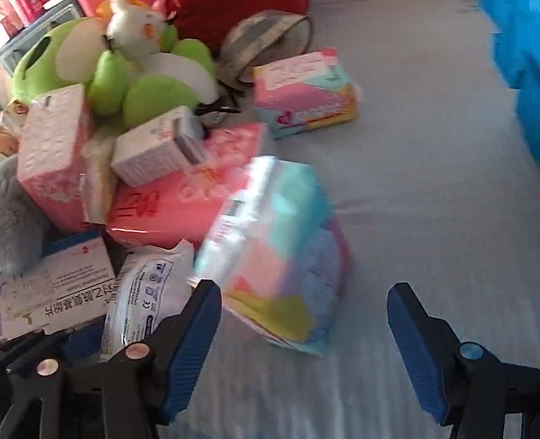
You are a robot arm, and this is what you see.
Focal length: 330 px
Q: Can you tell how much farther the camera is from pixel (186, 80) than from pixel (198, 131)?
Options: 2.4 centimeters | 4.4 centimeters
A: 4.4 centimeters
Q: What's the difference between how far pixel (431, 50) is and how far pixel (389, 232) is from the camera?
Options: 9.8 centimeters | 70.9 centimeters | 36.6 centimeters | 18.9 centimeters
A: 9.8 centimeters
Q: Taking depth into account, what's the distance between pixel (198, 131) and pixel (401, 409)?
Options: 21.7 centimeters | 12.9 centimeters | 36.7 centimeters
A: 21.7 centimeters
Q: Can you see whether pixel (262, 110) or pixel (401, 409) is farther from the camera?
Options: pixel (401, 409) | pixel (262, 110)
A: pixel (262, 110)
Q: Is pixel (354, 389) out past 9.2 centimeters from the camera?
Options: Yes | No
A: Yes
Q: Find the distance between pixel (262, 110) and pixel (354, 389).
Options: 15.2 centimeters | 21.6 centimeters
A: 21.6 centimeters
